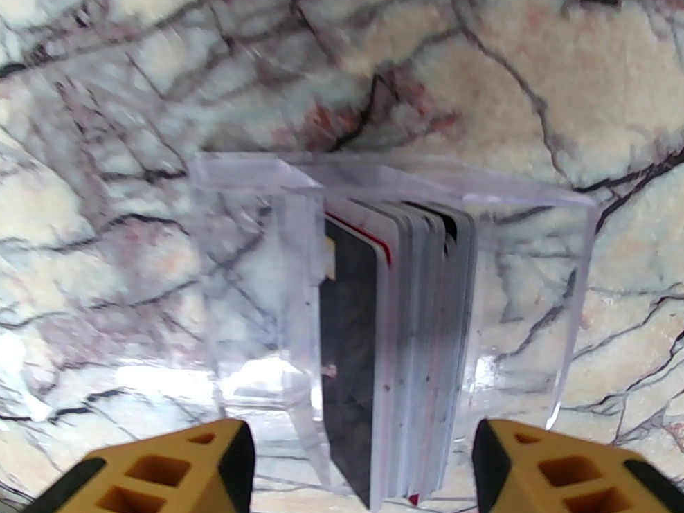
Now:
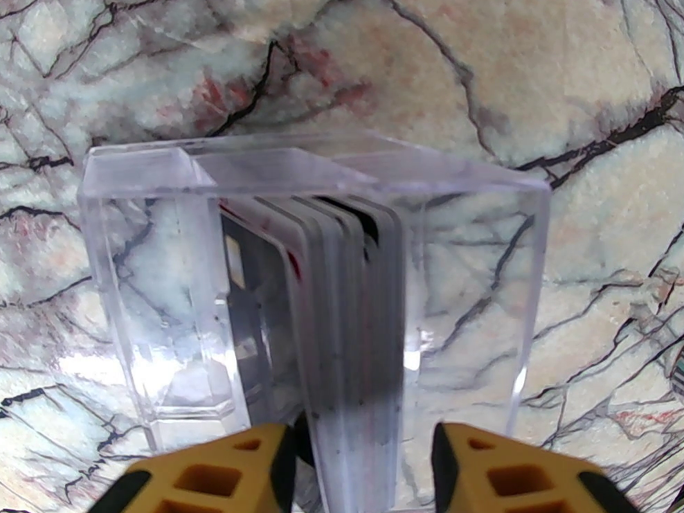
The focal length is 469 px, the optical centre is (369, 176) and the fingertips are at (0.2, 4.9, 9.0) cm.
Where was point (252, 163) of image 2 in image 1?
[352, 174]
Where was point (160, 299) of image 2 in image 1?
[266, 302]
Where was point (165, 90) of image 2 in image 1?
[280, 114]
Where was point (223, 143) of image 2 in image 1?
[330, 159]
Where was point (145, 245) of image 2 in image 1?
[255, 252]
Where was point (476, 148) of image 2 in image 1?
[550, 170]
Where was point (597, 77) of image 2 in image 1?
[654, 106]
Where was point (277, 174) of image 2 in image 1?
[372, 183]
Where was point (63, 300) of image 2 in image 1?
[168, 301]
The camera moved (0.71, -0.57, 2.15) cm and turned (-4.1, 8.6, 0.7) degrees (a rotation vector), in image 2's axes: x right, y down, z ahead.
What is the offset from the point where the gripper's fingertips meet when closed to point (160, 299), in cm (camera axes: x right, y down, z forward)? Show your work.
In image 1: (266, 302)
Lens distortion: too large to triangulate
Depth by eye: about 14.3 cm
Right of the camera: about -7.1 cm
Down from the camera: about 4.2 cm
From the fingertips = (right, down, depth) - fingertips = (-7.1, 4.2, 14.3) - (0.2, 4.9, 9.0) = (-7.3, -0.7, 5.3) cm
Between the fingers? no
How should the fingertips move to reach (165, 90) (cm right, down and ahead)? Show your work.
In image 1: (280, 114)
Lens distortion: too large to triangulate
Depth by eye: about 12.9 cm
Right of the camera: about -6.1 cm
Down from the camera: about -2.6 cm
From the fingertips = (right, down, depth) - fingertips = (-6.1, -2.6, 12.9) - (0.2, 4.9, 9.0) = (-6.3, -7.5, 3.9) cm
Between the fingers? no
